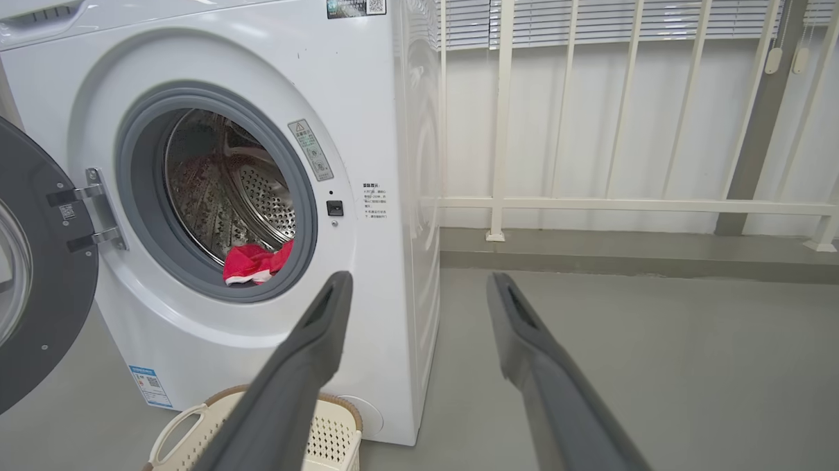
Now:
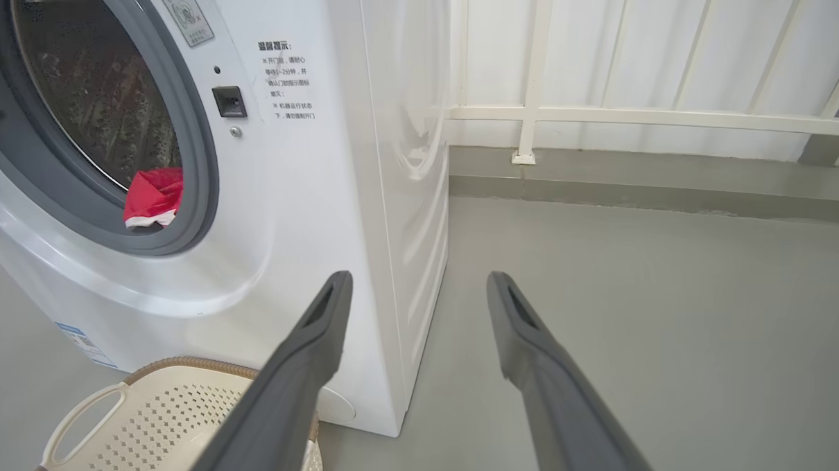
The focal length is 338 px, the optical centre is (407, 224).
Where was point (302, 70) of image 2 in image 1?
[383, 196]
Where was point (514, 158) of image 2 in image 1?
[488, 237]
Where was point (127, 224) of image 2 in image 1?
[228, 281]
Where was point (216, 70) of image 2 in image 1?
[330, 192]
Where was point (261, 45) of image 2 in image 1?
[364, 184]
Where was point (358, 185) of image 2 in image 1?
[404, 252]
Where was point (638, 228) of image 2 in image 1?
[590, 290]
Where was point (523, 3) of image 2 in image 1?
[488, 124]
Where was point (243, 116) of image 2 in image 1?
[340, 215]
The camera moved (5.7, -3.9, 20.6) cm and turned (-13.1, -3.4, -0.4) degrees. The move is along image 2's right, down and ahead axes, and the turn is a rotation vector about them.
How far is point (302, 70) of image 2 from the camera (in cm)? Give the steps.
Match in image 1: (383, 196)
Lens distortion: small
With the camera's turn undone = (383, 196) rotated by (13.1, 3.4, 0.4) degrees = (403, 115)
Parallax in x = 403 - 302 = 101 px
Pixels from centre = 403 - 407 = -4 px
Depth = (focal length * move right - pixels from centre * move ahead) / parallax = (338 * 5.7 - (-4) * 20.6) / 101 = (1926.6 - (-82.4)) / 101 = 2009 / 101 = 19.9 cm
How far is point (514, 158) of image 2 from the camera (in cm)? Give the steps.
Match in image 1: (488, 237)
Lens distortion: small
With the camera's turn undone = (488, 237) rotated by (13.1, 3.4, 0.4) degrees = (511, 159)
Parallax in x = 511 - 514 = -3 px, too small to triangulate
Depth ~ 103.6 cm
